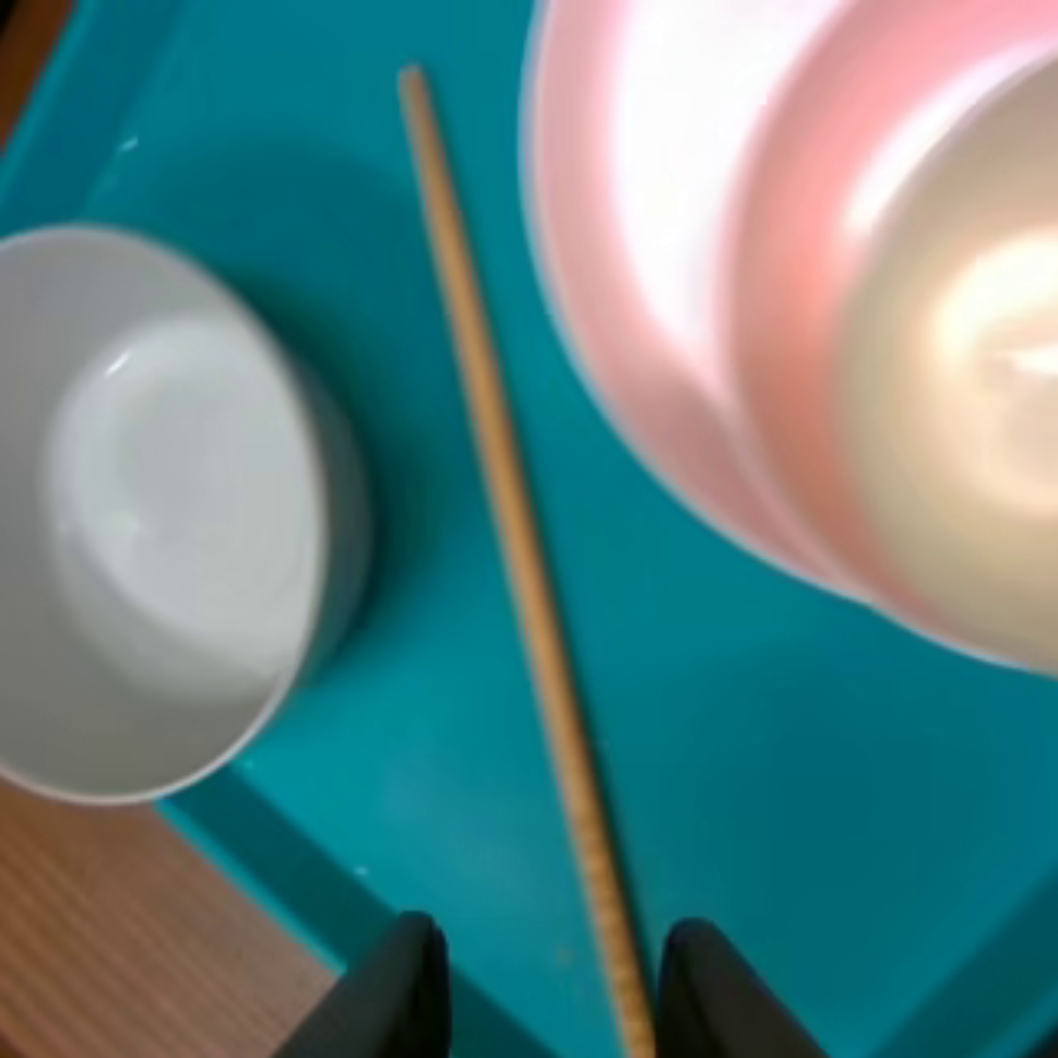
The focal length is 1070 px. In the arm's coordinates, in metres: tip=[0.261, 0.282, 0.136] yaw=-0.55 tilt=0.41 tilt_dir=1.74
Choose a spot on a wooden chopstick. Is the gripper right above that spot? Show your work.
Wooden chopstick: at (430, 152)
Going straight down, the gripper lands at: (732, 670)
Offset right in the image: about -0.069 m
Offset up in the image: about 0.113 m
Image right, in the arm's axes = (cos(yaw), sin(yaw)) = (cos(-0.55), sin(-0.55)) = (0.853, -0.523)
Image up, in the arm's axes = (-sin(yaw), cos(yaw)) = (0.523, 0.853)
Move = offset right * image right + offset up * image up = -0.069 * (0.853, -0.523) + 0.113 * (0.523, 0.853) = (0.000, 0.132) m
New position = tip + move = (0.261, 0.282) + (0.000, 0.132) = (0.261, 0.414) m
Length of the move = sqrt(0.000^2 + 0.132^2) = 0.132 m
Lined up (within 0.02 m)? 0.132 >= 0.02, so no
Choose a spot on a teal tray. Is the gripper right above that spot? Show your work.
Teal tray: at (938, 820)
Going straight down, the gripper lands at: (732, 670)
Offset right in the image: about 0.044 m
Offset up in the image: about -0.029 m
Image right, in the arm's axes = (cos(yaw), sin(yaw)) = (cos(-0.55), sin(-0.55)) = (0.853, -0.523)
Image up, in the arm's axes = (-sin(yaw), cos(yaw)) = (0.523, 0.853)
Move = offset right * image right + offset up * image up = 0.044 * (0.853, -0.523) + (-0.029) * (0.523, 0.853) = (0.022, -0.048) m
New position = tip + move = (0.261, 0.282) + (0.022, -0.048) = (0.283, 0.234) m
Length of the move = sqrt(0.022^2 + (-0.048)^2) = 0.053 m
Lined up (within 0.02 m)? 0.053 >= 0.02, so no
